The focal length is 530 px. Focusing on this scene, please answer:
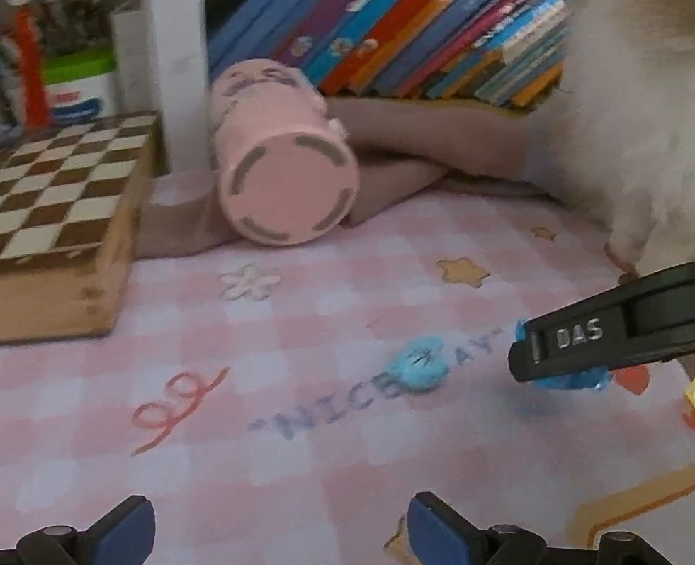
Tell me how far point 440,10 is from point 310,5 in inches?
5.21

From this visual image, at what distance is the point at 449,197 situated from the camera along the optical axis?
443 millimetres

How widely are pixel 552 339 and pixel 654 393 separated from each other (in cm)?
17.7

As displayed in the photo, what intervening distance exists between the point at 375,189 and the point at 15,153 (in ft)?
1.016

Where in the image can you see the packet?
(576, 378)

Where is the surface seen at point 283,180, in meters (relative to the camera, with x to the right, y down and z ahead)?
(-0.038, -0.063, 0.319)

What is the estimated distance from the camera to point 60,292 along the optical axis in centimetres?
24.8

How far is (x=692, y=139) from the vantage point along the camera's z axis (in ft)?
0.826

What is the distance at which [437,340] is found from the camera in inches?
10.96

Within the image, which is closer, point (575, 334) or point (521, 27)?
point (575, 334)

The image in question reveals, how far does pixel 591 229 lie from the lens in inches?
17.05

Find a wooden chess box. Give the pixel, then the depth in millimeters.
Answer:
(27, 235), 267 millimeters

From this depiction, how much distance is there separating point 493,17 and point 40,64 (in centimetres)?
45.5

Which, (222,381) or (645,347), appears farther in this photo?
(222,381)

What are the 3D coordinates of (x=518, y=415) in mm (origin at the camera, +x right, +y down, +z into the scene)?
(87, 63, 249)

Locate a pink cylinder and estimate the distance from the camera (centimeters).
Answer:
(282, 171), 31.5 centimeters

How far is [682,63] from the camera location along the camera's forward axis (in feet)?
0.779

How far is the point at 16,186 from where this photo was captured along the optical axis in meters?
0.326

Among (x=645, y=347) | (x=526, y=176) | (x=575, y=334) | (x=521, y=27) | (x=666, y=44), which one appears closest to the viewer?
(x=645, y=347)

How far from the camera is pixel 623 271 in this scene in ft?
1.253
